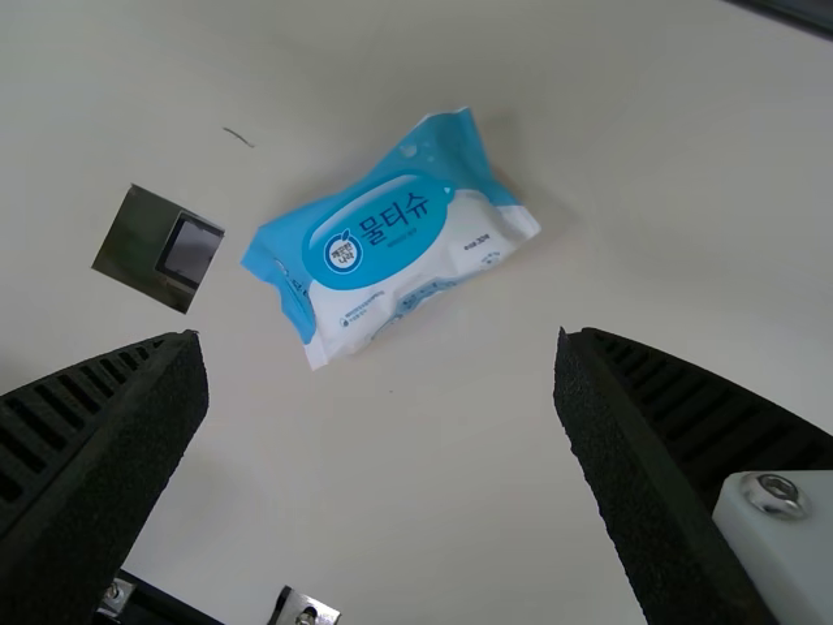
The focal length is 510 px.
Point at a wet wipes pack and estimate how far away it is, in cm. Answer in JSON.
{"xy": [354, 259], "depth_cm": 25.8}
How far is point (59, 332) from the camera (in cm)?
32.8
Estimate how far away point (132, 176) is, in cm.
32.9
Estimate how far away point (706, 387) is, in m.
0.09
